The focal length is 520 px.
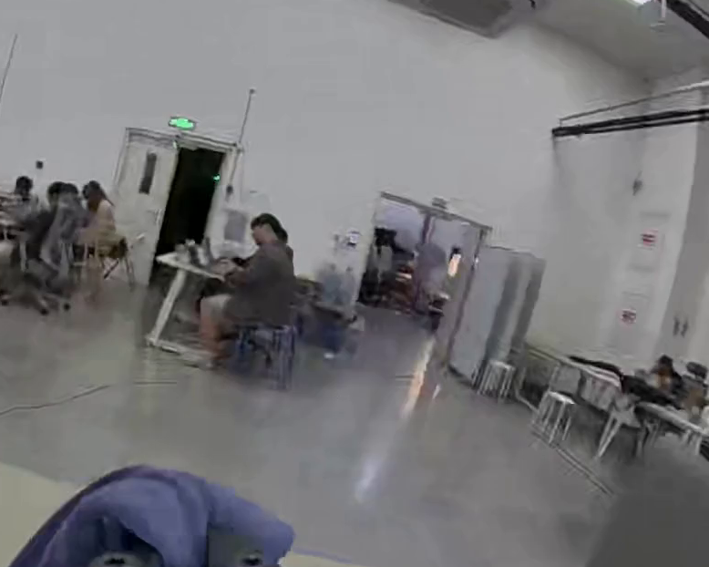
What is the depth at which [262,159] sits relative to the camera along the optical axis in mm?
6706

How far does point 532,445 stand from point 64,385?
4.393 m

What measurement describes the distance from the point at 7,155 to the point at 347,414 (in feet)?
18.581

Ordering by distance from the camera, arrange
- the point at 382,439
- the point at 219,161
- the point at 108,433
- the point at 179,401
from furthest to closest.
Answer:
the point at 219,161
the point at 382,439
the point at 179,401
the point at 108,433

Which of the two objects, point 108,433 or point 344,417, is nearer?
point 108,433

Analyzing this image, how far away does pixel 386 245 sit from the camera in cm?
762.0

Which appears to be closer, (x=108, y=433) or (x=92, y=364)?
(x=108, y=433)

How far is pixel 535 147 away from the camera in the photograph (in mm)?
7610

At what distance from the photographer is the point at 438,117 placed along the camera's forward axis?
23.636 ft

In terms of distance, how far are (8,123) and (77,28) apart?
1.658 m

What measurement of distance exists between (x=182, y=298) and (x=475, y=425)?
3.134m

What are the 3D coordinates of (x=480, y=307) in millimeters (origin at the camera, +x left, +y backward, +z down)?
(-1730, -7062, 309)

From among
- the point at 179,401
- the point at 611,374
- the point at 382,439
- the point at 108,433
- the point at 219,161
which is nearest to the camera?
the point at 108,433

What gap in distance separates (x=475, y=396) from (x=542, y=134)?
4026 millimetres

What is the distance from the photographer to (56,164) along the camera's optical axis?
6.029 m

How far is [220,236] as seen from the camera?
6641 millimetres

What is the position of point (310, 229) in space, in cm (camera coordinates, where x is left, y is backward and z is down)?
(57.9, -698.6, -72.7)

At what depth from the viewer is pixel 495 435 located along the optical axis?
4.976m

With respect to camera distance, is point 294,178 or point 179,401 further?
point 294,178

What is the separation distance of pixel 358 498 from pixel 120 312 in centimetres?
323.3

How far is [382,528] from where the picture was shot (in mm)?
2515

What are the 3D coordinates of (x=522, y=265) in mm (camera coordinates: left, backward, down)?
(-2181, -6612, -232)

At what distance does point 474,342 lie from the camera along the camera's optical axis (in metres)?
7.018
